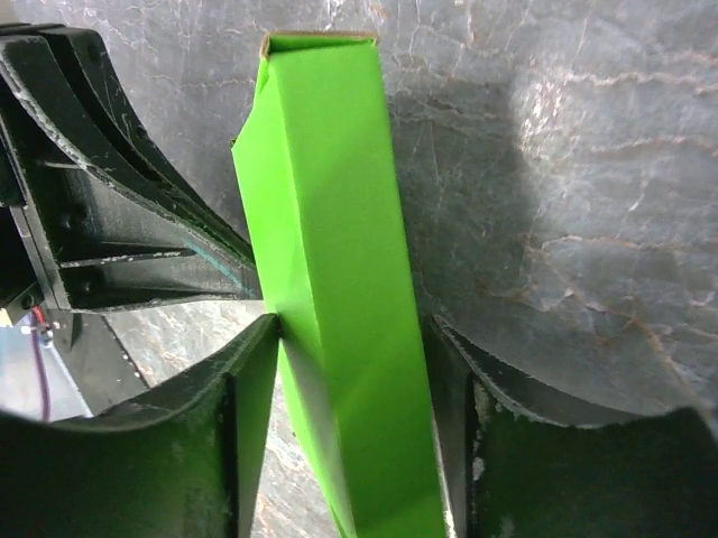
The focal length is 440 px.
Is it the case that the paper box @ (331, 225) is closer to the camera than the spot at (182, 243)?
Yes
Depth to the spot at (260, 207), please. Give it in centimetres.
13.5 centimetres, roughly.
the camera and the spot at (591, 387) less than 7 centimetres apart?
No
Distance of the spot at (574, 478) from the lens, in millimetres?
It's 54 millimetres away.
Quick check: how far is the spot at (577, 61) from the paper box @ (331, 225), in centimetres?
Somewhere around 7.7 centimetres.
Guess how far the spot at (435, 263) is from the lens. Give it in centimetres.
Maybe 14.9 centimetres.
